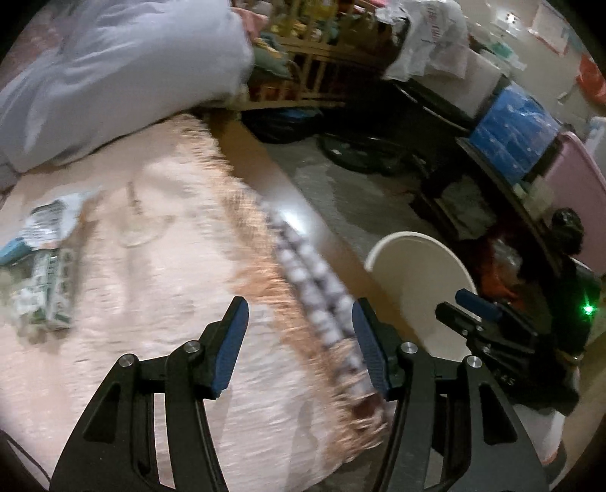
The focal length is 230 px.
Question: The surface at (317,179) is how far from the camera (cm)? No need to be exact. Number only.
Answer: 99

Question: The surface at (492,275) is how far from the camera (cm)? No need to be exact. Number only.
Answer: 70

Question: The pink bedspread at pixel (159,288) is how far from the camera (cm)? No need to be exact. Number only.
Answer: 17

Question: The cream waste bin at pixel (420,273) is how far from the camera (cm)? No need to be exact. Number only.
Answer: 46

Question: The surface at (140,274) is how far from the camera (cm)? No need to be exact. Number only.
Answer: 17

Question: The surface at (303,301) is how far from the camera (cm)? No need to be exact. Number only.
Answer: 18

